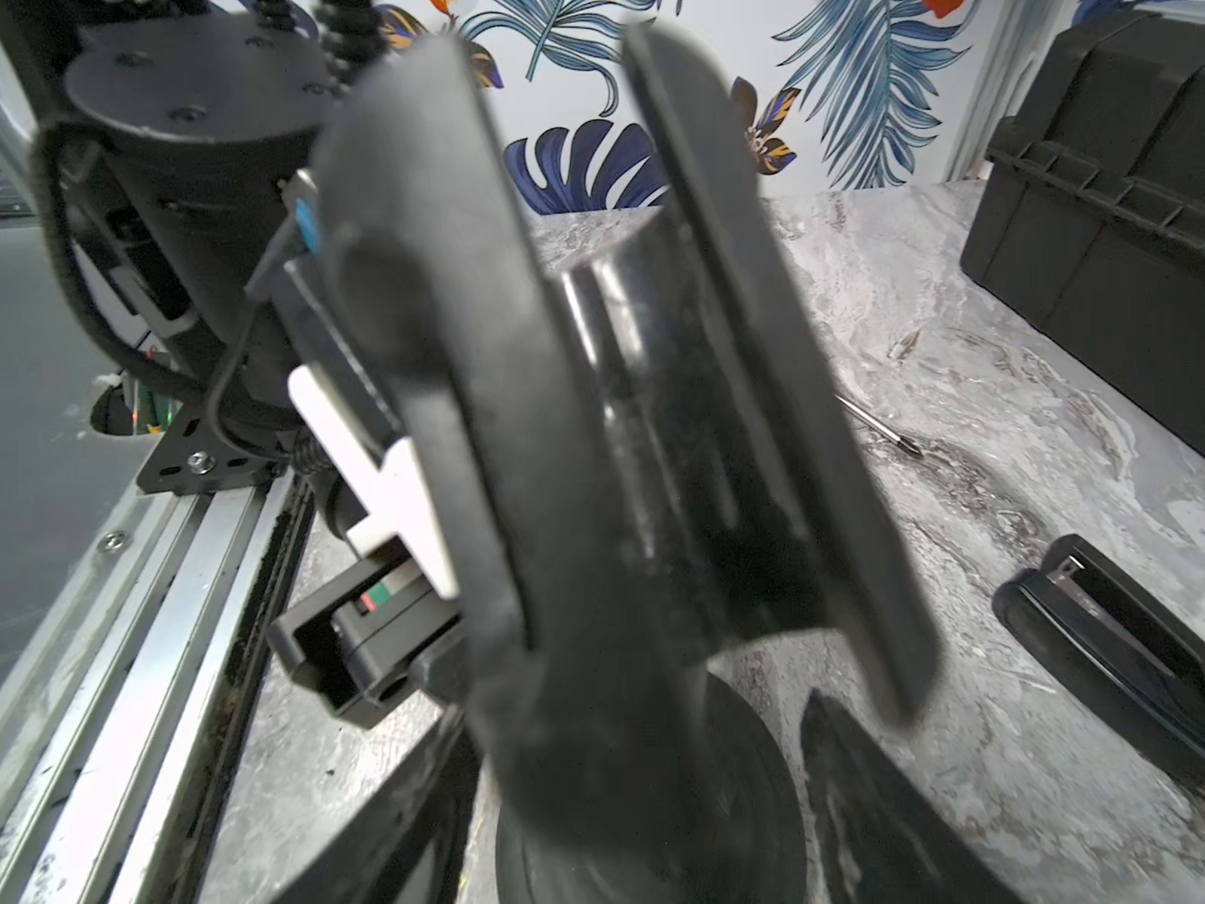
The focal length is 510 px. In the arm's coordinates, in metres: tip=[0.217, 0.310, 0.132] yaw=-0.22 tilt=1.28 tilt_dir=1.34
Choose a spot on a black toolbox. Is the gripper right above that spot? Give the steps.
Black toolbox: pixel (1183, 227)
Going straight down, the gripper lands at: (634, 868)
Offset right in the image ≈ 0.317 m
Offset up in the image ≈ 0.270 m
Image right, in the arm's axes = (cos(yaw), sin(yaw)) = (cos(-0.22), sin(-0.22)) = (0.976, -0.218)
Image up, in the arm's axes = (-sin(yaw), cos(yaw)) = (0.218, 0.976)
Move = offset right · image right + offset up · image up = 0.317 · (0.976, -0.218) + 0.270 · (0.218, 0.976) = (0.368, 0.194) m
Target = tip + move = (0.217, 0.310) + (0.368, 0.194) = (0.585, 0.504) m
Distance to move = √(0.368² + 0.194²) = 0.416 m
Lined up (within 0.02 m)? 0.416 ≥ 0.02, so no
